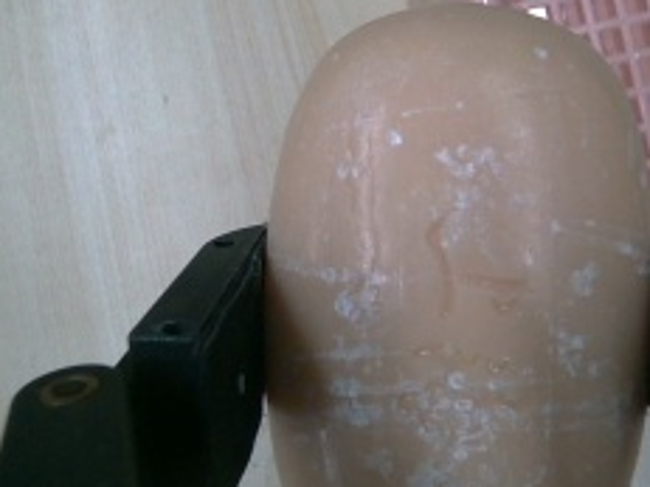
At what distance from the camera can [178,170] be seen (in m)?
0.181

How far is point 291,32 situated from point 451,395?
5.43 inches

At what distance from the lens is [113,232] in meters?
0.183

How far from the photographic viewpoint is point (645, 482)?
0.166 metres

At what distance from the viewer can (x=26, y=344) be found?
0.607ft

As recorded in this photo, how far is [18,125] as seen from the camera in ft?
0.610

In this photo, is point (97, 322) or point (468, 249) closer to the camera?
point (468, 249)

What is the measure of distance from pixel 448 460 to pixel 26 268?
154 millimetres

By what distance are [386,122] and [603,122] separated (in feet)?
0.085

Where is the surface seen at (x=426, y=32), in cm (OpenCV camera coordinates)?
(1.2, -2.5, 7.2)

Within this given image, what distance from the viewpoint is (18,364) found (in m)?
0.185

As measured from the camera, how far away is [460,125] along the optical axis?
0.219ft

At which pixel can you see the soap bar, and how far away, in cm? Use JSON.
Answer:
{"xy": [460, 277], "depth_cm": 6.6}

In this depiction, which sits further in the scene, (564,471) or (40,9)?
(40,9)

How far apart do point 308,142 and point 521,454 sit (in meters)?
0.044

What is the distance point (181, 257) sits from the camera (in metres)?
0.180

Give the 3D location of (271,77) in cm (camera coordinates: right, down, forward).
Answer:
(-1.5, -4.8, 17.9)
